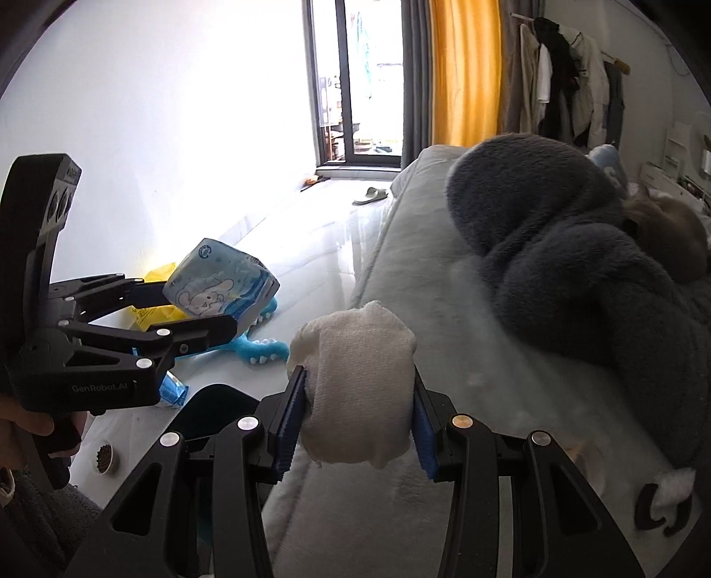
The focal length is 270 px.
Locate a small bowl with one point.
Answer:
[105,458]

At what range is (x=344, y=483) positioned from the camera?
14.0 cm

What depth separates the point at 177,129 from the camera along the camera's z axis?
0.752 meters

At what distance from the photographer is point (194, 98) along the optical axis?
2.517 ft

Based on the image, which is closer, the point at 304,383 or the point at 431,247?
the point at 304,383

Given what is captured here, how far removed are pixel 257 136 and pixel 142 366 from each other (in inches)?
61.84

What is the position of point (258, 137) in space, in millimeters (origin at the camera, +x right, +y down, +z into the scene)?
(-538, -914, 1269)

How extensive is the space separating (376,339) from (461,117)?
1.754m

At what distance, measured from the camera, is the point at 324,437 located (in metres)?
0.090

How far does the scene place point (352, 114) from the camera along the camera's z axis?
176.9 centimetres

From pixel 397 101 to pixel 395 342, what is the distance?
2.203 m

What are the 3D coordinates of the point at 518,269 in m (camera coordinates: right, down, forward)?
(0.135, -0.026, 0.195)

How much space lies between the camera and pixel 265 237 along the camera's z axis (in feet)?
4.343

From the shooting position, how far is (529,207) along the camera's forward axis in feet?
0.676

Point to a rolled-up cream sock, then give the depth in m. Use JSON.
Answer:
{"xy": [358, 387], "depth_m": 0.096}

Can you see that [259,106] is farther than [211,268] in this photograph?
Yes

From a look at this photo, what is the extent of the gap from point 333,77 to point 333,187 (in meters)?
0.952

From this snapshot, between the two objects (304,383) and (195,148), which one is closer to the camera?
(304,383)

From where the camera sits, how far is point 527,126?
1061mm
